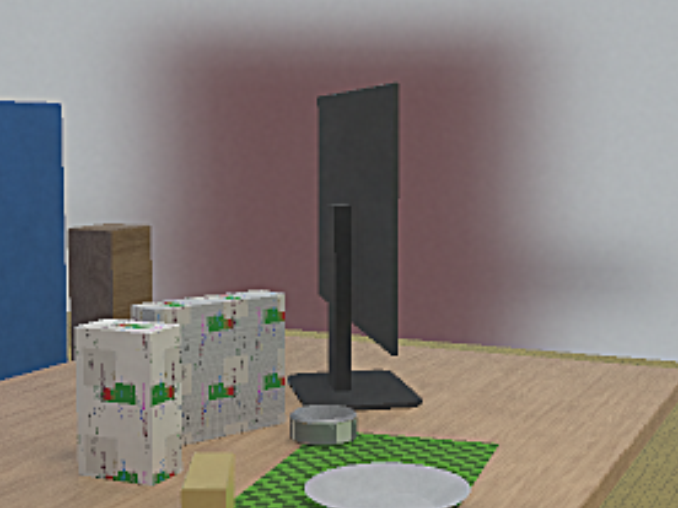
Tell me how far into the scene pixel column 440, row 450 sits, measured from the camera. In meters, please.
1.37
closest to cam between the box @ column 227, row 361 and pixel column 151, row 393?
pixel column 151, row 393
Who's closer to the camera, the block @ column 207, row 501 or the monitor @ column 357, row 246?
block
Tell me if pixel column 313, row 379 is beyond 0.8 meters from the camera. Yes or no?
yes
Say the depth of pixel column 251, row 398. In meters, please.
1.46
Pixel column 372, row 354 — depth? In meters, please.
1.97
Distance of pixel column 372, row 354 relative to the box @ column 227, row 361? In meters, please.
0.57
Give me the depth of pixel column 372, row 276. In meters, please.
1.50
